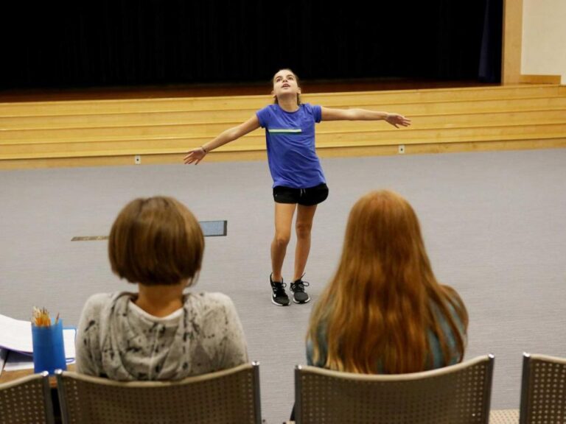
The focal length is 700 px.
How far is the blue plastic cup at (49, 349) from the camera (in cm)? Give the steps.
Edge pixels: (46, 326), (50, 374)
Physical span ≈ 13.0 cm
Span in the image = √((50 - 46)² + (374 - 326)²) = 48 px
Distance from the camera = focal length × physical span / span in the image = 700 × 13.0 / 48 = 189.6 cm
